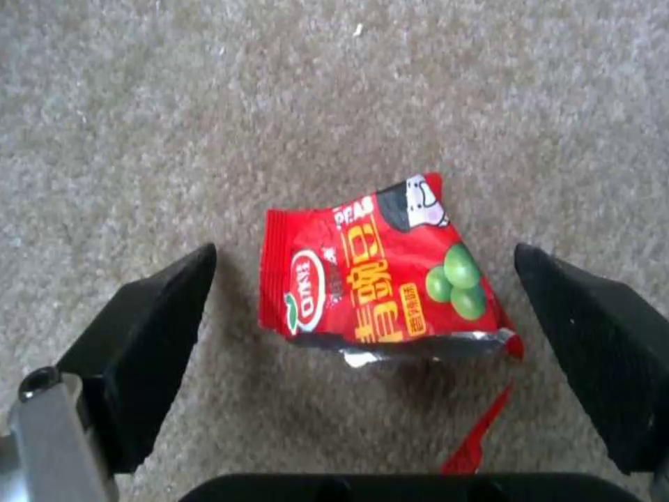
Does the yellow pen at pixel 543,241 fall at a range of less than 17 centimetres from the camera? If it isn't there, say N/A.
N/A
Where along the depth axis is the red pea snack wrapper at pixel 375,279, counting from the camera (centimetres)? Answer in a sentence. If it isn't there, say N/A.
It's about 10.3 centimetres away.
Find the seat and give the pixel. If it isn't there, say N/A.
N/A
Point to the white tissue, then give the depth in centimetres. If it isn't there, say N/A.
N/A
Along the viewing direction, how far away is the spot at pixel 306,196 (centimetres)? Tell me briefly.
Estimated at 12.8 centimetres.
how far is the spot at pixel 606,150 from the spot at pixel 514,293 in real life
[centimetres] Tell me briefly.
roughly 5.8 centimetres
